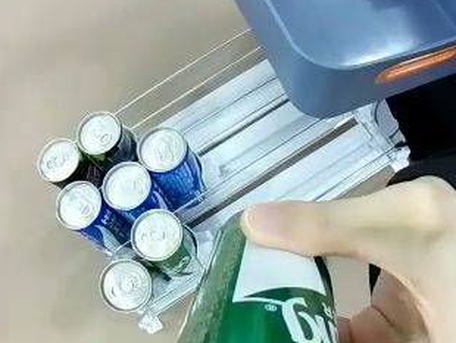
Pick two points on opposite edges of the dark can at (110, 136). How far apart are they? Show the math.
Physical span ≈ 5.0 cm
Opposite edges: (90, 158), (122, 125)
Span in pixels = √((122 - 90)² + (158 - 125)²) = 46 px
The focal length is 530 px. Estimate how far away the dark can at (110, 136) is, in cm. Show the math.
Depth = focal length × physical span / span in pixels = 530 × 5.0 / 46 = 57.6 cm
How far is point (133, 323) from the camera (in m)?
0.633
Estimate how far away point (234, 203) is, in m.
0.645
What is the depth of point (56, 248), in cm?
67.6
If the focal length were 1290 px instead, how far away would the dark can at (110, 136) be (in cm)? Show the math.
Depth = focal length × physical span / span in pixels = 1290 × 5.0 / 46 = 140.2 cm
